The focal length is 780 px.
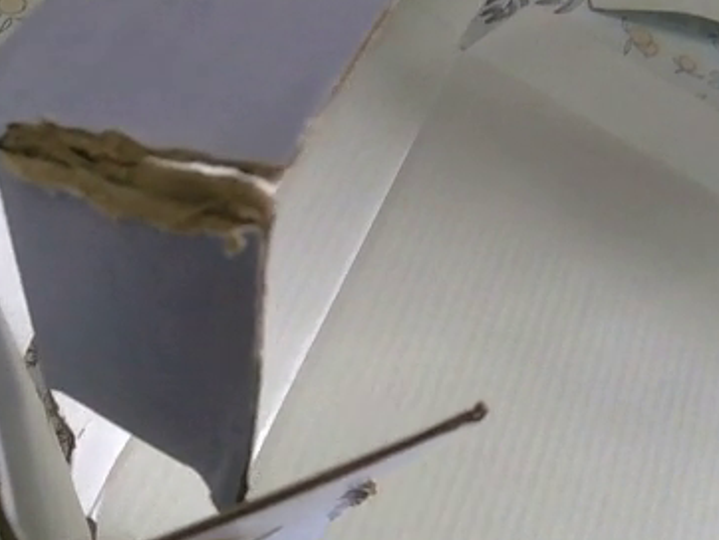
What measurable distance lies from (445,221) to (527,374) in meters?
0.052

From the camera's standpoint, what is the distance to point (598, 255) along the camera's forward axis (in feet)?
0.829

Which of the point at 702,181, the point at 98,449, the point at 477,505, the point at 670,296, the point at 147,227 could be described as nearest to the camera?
the point at 147,227

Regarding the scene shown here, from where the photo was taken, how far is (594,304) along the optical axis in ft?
0.798

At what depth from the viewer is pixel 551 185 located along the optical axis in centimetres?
26.0

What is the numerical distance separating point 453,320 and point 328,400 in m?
0.046

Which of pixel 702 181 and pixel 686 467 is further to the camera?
pixel 702 181

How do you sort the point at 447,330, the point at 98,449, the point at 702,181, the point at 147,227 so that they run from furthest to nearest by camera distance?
the point at 702,181 > the point at 447,330 > the point at 98,449 > the point at 147,227

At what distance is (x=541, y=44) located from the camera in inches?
11.38

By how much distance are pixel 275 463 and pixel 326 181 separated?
0.086 m

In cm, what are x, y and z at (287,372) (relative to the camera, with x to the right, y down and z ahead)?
(-1.9, 2.7, 20.0)

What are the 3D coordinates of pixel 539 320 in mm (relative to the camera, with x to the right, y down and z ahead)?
(52, 15, 234)

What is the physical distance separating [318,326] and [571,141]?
0.118 m

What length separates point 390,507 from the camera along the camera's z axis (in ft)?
0.633

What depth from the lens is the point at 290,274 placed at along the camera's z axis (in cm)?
21.4

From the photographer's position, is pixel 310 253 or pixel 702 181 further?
pixel 702 181

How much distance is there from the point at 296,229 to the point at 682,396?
0.125 metres

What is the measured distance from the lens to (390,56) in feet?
0.860

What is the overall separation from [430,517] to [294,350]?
5.5 cm

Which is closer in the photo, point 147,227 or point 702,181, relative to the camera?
point 147,227

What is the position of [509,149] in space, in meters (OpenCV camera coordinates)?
(0.048, -0.039, 0.261)

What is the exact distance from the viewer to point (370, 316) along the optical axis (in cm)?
21.6

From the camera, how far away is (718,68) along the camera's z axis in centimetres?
31.5
